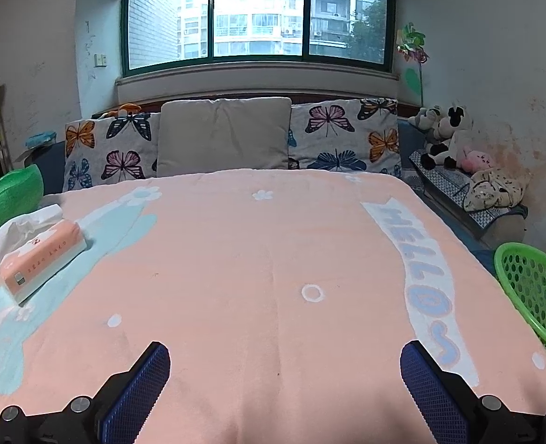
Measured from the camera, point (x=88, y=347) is 23.7 centimeters away.
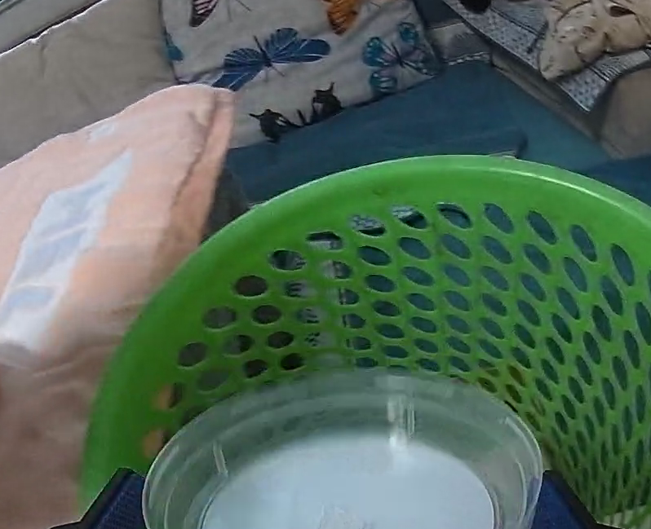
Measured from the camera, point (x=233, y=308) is 24.5 centimeters away.
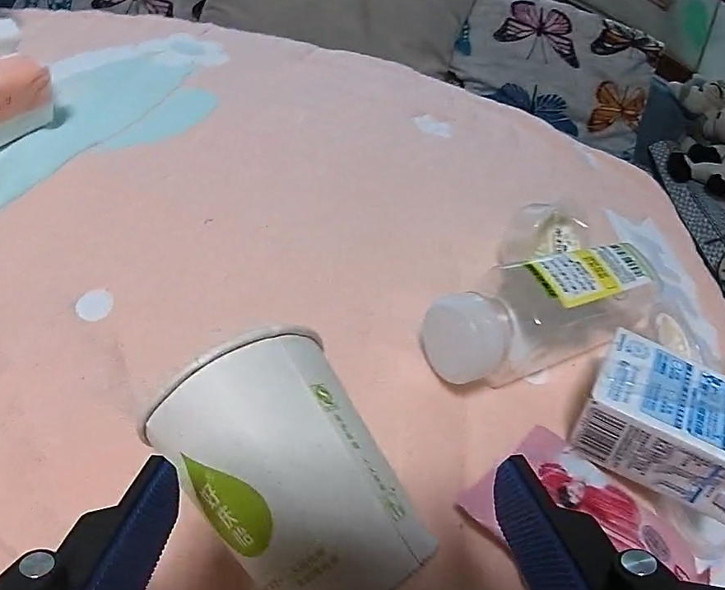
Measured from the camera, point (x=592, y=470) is 20.6 centimeters away.
